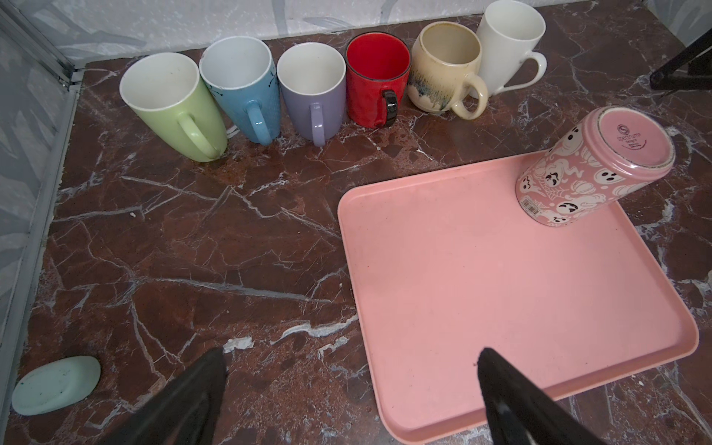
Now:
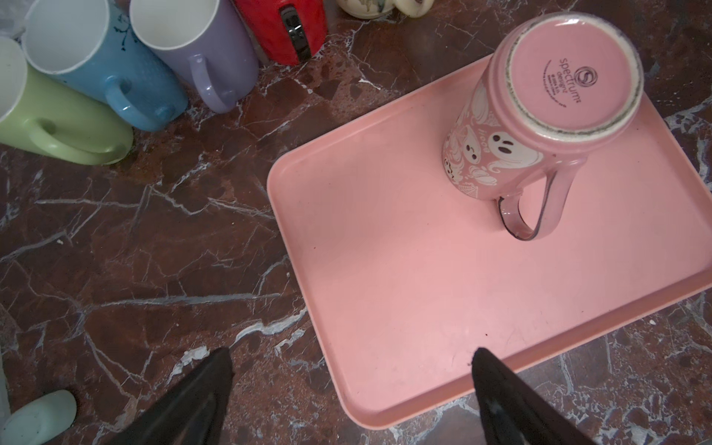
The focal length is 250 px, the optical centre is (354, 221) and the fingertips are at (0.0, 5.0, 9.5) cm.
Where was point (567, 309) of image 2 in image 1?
[574, 358]
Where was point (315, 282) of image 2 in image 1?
[365, 296]
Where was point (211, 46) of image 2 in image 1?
[328, 100]
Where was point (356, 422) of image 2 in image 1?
[392, 435]
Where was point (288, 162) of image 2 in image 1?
[356, 194]
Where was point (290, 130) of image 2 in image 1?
[359, 172]
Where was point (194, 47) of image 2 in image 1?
[319, 97]
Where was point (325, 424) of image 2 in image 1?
[355, 436]
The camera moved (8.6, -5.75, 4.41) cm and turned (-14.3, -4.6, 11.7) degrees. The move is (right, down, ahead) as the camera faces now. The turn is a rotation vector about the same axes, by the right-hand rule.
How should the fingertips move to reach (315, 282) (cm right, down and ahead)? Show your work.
Match in image 1: (365, 296)
Lens distortion: small
Without the rotation = (365, 296) rotated by (14.3, 4.6, -11.7) degrees = (393, 227)
Disparity in x = 393 - 315 = 78 px
Pixels from centre = 393 - 354 = 39 px
Depth = (focal length · move right - pixels from centre · move ahead) / disparity = (250 · 8.6 - 39 · 4.41) / 78 = (2150 - 171.99) / 78 = 1978.01 / 78 = 25.4 cm
Right of the camera ≈ -4.0 cm
Down from the camera ≈ 5.8 cm
From the fingertips = (right, down, depth) - fingertips = (-4.0, 5.8, 25.4) - (0.0, 5.0, 9.5) = (-4.0, 0.8, 15.9) cm
Between the fingers? no
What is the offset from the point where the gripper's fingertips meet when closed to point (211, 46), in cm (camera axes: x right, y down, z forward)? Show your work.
Match in image 1: (328, 100)
Lens distortion: small
Without the rotation = (328, 100) rotated by (14.3, 4.6, -11.7) degrees = (311, 20)
Disparity in x = 311 - 211 = 100 px
Pixels from centre = 311 - 354 = -43 px
Depth = (focal length · move right - pixels from centre · move ahead) / disparity = (250 · 8.6 - (-43) · 4.41) / 100 = (2150 - (-189.63)) / 100 = 2339.63 / 100 = 23.4 cm
Right of the camera ≈ -13.4 cm
Down from the camera ≈ -15.4 cm
From the fingertips = (right, down, depth) - fingertips = (-13.4, -15.4, 23.4) - (0.0, 5.0, 9.5) = (-13.4, -20.4, 13.9) cm
Between the fingers? no
